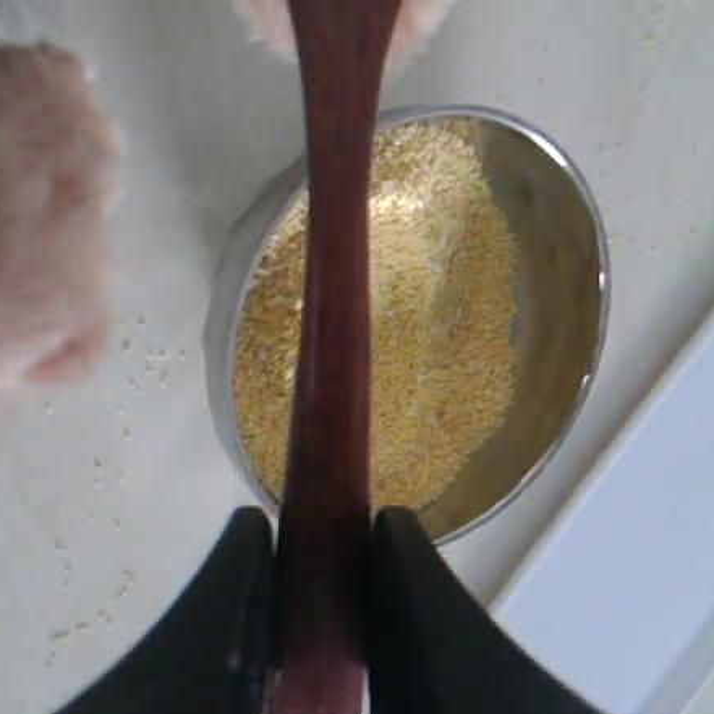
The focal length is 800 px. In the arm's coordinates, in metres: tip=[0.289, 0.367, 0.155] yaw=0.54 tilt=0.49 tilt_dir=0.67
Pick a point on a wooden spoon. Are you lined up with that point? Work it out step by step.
Wooden spoon: pixel (344, 36)
Going straight down, the gripper lands at: (82, 322)
Offset right in the image: about 0.005 m
Offset up in the image: about 0.074 m
Image right, in the arm's axes = (cos(yaw), sin(yaw)) = (cos(0.54), sin(0.54)) = (0.858, 0.514)
Image up, in the arm's axes = (-sin(yaw), cos(yaw)) = (-0.514, 0.858)
Move = offset right * image right + offset up * image up = 0.005 * (0.858, 0.514) + 0.074 * (-0.514, 0.858) = (-0.034, 0.066) m
New position = tip + move = (0.289, 0.367) + (-0.034, 0.066) = (0.255, 0.433) m
Distance to move = sqrt((-0.034)^2 + 0.066^2) = 0.074 m
Lined up (within 0.02 m)? 0.074 >= 0.02, so no
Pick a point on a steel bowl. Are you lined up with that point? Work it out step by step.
Steel bowl: pixel (538, 185)
Going straight down, the gripper lands at: (82, 322)
Offset right in the image: about 0.128 m
Offset up in the image: about 0.044 m
Image right, in the arm's axes = (cos(yaw), sin(yaw)) = (cos(0.54), sin(0.54)) = (0.858, 0.514)
Image up, in the arm's axes = (-sin(yaw), cos(yaw)) = (-0.514, 0.858)
Move = offset right * image right + offset up * image up = 0.128 * (0.858, 0.514) + 0.044 * (-0.514, 0.858) = (0.087, 0.104) m
New position = tip + move = (0.289, 0.367) + (0.087, 0.104) = (0.376, 0.471) m
Distance to move = sqrt(0.087^2 + 0.104^2) = 0.136 m
Lined up (within 0.02 m)? 0.136 >= 0.02, so no
